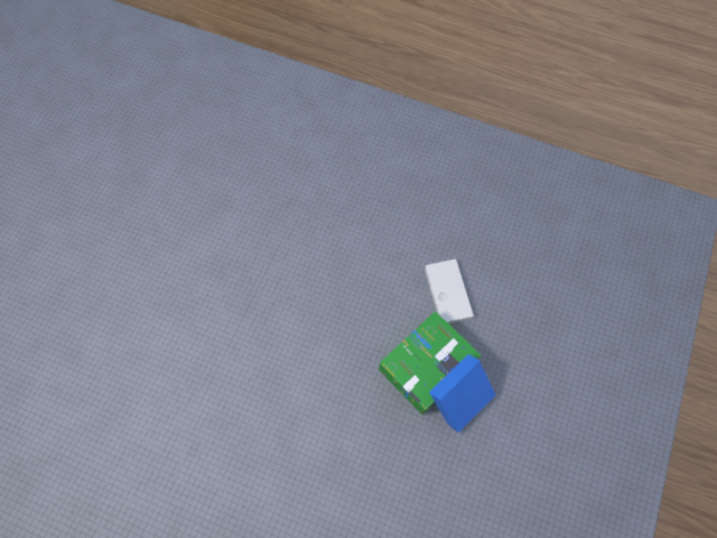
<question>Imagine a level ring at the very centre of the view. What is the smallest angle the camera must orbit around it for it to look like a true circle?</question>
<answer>About 23 deg.</answer>
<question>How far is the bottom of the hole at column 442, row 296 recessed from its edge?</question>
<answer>About 0.006 m.</answer>
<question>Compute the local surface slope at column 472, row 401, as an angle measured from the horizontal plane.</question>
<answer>About 53 deg.</answer>
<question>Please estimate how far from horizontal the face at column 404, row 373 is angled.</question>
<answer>About 0 deg.</answer>
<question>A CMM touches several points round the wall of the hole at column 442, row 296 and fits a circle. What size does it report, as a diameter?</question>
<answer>About 0.017 m.</answer>
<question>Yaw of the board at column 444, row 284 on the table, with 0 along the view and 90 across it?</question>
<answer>About 13 deg.</answer>
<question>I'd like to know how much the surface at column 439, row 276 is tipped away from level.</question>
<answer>About 0 deg.</answer>
